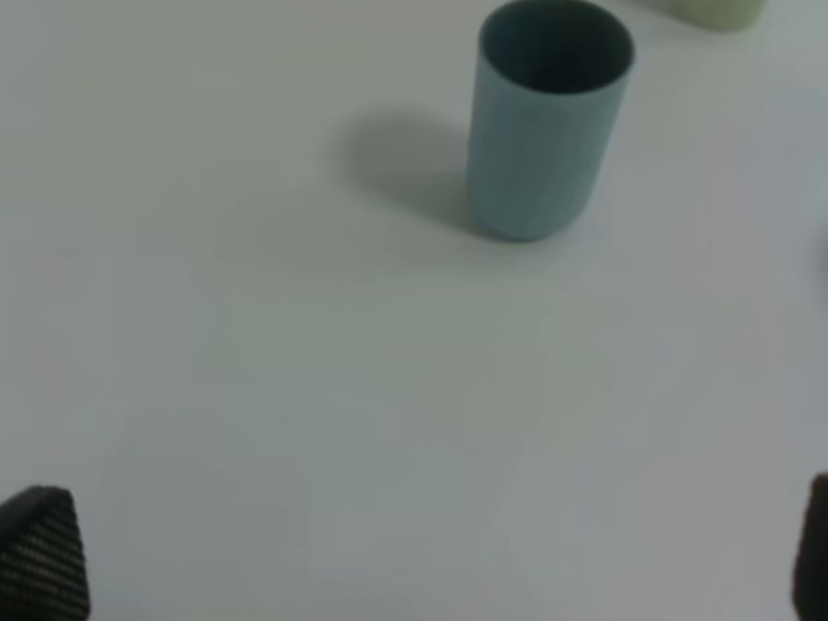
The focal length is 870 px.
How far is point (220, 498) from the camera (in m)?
0.34
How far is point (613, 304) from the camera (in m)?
0.40
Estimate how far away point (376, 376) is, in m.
0.37
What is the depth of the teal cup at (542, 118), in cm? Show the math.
Actual size ≈ 6.1 cm
Edges: (472, 111), (612, 125)
Apparent size = √((612 - 472)² + (125 - 111)²) = 141 px
Depth = focal length · actual size / apparent size = 870 · 6.1 / 141 = 37.6 cm
